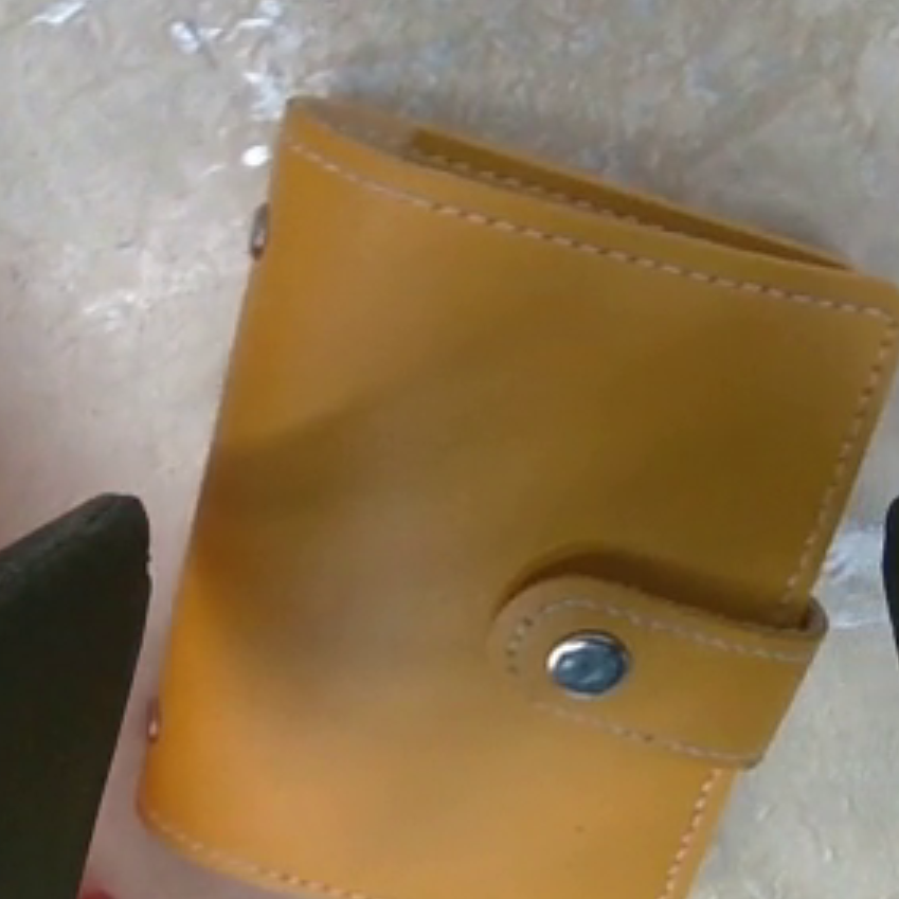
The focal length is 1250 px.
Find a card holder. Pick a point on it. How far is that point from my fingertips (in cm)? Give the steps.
Where the fingertips would meet: at (512, 521), depth ~ 15.0 cm
Card holder: at (547, 417), depth ~ 13.9 cm
Ahead = object depth - fingertip depth = 13.9 - 15.0 = -1.1 cm
Right of the fingertips ~ 0.4 cm
Down from the fingertips ~ -1.3 cm
Distance = sqrt(ahead**2 + right**2 + down**2) = sqrt((-1.1)**2 + 0.4**2 + (-1.3)**2) = 1.7 cm
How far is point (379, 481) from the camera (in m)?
0.14
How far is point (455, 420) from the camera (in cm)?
13.9
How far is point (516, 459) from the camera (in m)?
0.14
